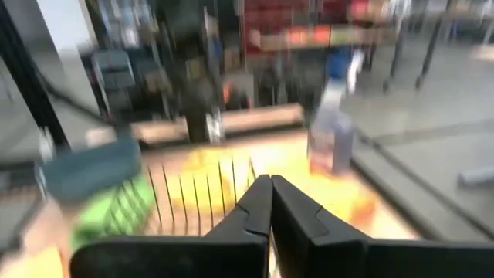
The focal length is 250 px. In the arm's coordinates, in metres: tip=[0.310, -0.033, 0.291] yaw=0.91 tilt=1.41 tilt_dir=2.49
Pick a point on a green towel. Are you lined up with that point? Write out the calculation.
Green towel: at (116, 213)
Spot straight below the gripper: below the image
Error right in the image ≈ -0.259 m
Error up in the image ≈ 0.227 m
Image right, in the arm's axes = (cos(yaw), sin(yaw)) = (cos(0.91), sin(0.91)) = (0.614, 0.790)
Image up, in the arm's axes = (-sin(yaw), cos(yaw)) = (-0.790, 0.614)
Move = error right × image right + error up × image up = -0.259 × (0.614, 0.790) + 0.227 × (-0.790, 0.614) = (-0.338, -0.065) m
Goal = tip + move = (0.310, -0.033) + (-0.338, -0.065) = (-0.028, -0.098) m
Distance to move = √((-0.338)² + (-0.065)²) = 0.344 m
Lined up (within 0.02 m)? 0.344 ≥ 0.02, so no
